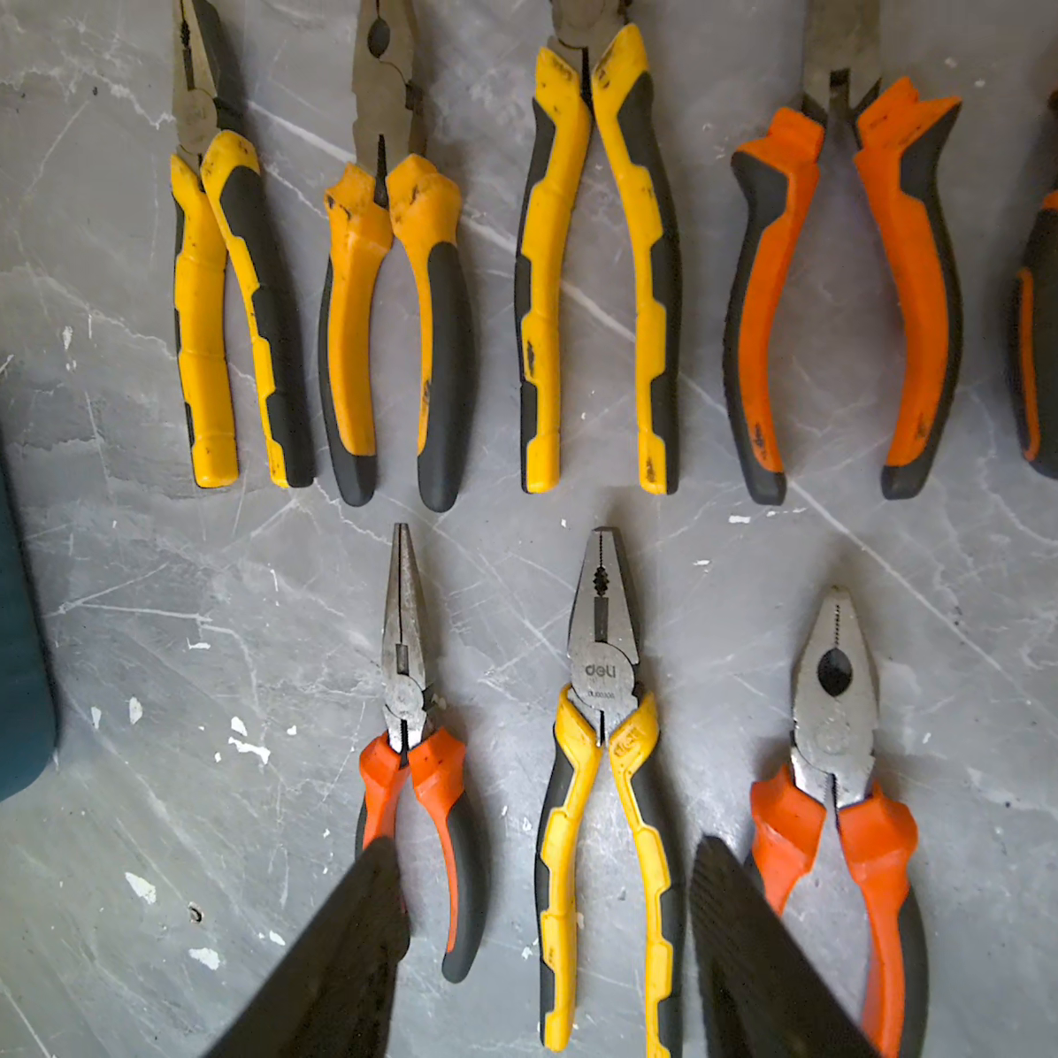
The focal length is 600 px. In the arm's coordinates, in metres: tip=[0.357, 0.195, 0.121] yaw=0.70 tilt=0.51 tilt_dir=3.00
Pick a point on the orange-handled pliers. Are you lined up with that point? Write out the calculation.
Orange-handled pliers: pixel (836, 706)
Where the gripper would land: (655, 661)
Error right in the image ~ 0.053 m
Error up in the image ~ -0.002 m
Image right, in the arm's axes = (cos(yaw), sin(yaw)) = (cos(0.70), sin(0.70)) = (0.765, 0.644)
Image up, in the arm's axes = (-sin(yaw), cos(yaw)) = (-0.644, 0.765)
Move = error right * image right + error up * image up = 0.053 * (0.765, 0.644) + (-0.002) * (-0.644, 0.765) = (0.042, 0.033) m
Goal = tip + move = (0.357, 0.195) + (0.042, 0.033) = (0.399, 0.228) m
Distance to move = sqrt(0.042**2 + 0.033**2) = 0.053 m
Lined up (within 0.02 m)? 0.053 >= 0.02, so no
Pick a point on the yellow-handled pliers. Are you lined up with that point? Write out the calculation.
Yellow-handled pliers: pixel (223, 215)
Where the gripper would land: (655, 661)
Error right in the image ~ -0.157 m
Error up in the image ~ 0.147 m
Image right, in the arm's axes = (cos(yaw), sin(yaw)) = (cos(0.70), sin(0.70)) = (0.765, 0.644)
Image up, in the arm's axes = (-sin(yaw), cos(yaw)) = (-0.644, 0.765)
Move = error right * image right + error up * image up = -0.157 * (0.765, 0.644) + 0.147 * (-0.644, 0.765) = (-0.215, 0.011) m
Goal = tip + move = (0.357, 0.195) + (-0.215, 0.011) = (0.142, 0.206) m
Distance to move = sqrt((-0.215)**2 + 0.011**2) = 0.215 m
Lined up (within 0.02 m)? 0.215 >= 0.02, so no
